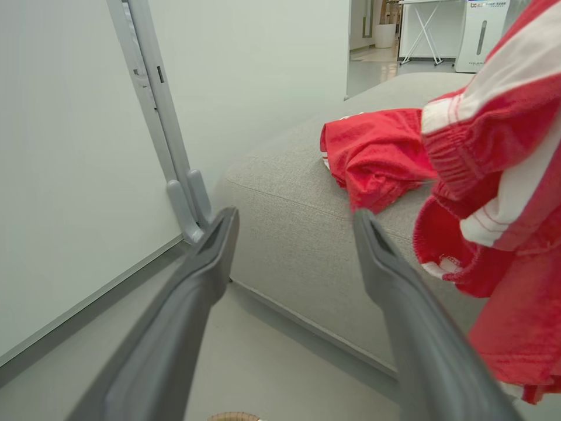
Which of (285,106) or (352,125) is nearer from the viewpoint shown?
(352,125)

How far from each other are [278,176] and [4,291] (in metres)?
0.55

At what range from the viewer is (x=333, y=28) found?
44.84 inches

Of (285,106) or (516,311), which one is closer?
(516,311)

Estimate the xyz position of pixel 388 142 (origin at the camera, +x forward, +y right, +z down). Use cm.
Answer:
(35.0, 13.5, -8.4)

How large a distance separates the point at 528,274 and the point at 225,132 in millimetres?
791

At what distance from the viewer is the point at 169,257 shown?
84.2 cm

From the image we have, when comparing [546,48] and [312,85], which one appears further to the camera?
[312,85]

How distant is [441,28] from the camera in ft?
10.00

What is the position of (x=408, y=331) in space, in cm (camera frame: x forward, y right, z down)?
(6.2, 2.8, 2.7)

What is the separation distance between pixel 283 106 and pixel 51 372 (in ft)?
3.15

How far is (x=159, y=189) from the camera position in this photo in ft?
2.36

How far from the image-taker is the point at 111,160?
1.998 feet

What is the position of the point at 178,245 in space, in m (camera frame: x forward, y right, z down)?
(0.880, -0.308, 0.107)

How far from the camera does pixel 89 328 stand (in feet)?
2.17

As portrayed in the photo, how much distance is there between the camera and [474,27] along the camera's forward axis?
251.0 centimetres

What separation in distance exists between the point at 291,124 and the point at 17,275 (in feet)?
2.94

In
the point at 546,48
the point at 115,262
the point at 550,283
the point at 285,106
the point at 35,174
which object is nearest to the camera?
the point at 546,48

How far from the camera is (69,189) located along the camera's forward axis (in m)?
0.56

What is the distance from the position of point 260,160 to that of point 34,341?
592 millimetres

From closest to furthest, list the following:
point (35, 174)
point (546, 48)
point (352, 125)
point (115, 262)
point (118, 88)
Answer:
point (546, 48)
point (352, 125)
point (35, 174)
point (118, 88)
point (115, 262)

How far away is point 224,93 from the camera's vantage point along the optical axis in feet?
2.61

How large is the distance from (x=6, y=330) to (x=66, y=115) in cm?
42.1
